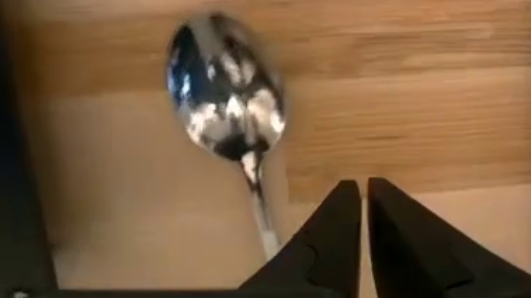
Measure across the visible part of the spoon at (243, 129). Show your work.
Real size ≈ 2.5 cm
Opposite edges: (208, 151), (285, 105)
Size in the image = √((285 − 208)² + (151 − 105)²) = 90 px
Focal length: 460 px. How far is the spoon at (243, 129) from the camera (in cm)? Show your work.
Distance = focal length × real size ÷ size in the image = 460 × 2.5 ÷ 90 = 12.8 cm
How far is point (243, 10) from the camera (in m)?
0.140
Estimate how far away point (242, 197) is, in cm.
15.3
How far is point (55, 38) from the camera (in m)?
0.134
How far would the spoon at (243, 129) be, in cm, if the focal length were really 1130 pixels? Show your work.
Distance = focal length × real size ÷ size in the image = 1130 × 2.5 ÷ 90 = 31.4 cm
